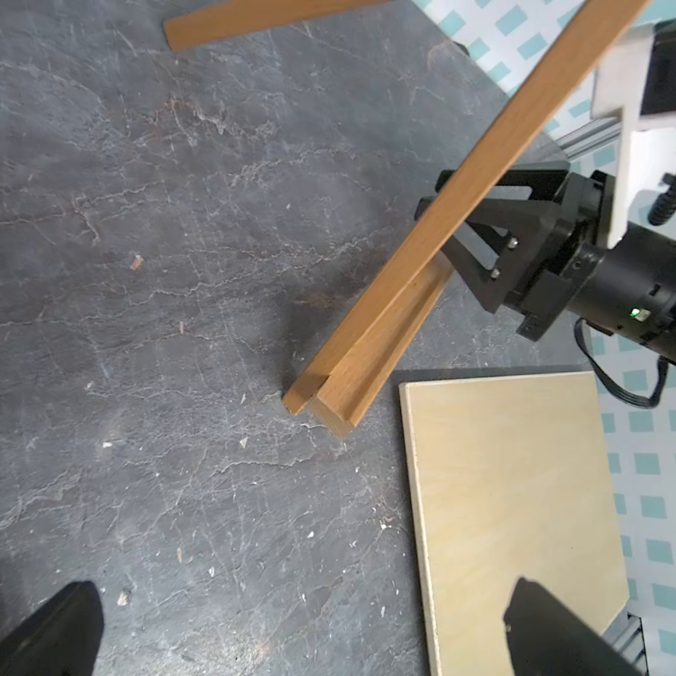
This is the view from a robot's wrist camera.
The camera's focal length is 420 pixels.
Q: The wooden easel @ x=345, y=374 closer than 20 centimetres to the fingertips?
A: yes
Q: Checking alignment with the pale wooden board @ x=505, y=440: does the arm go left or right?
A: right
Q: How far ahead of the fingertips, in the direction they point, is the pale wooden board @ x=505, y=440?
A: about 29.0 centimetres
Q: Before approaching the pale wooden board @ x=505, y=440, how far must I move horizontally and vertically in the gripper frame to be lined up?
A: right 21.0 centimetres, down 16.8 centimetres
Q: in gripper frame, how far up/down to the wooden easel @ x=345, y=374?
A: down 2.0 centimetres
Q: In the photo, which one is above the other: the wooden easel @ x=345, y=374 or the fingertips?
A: the wooden easel @ x=345, y=374
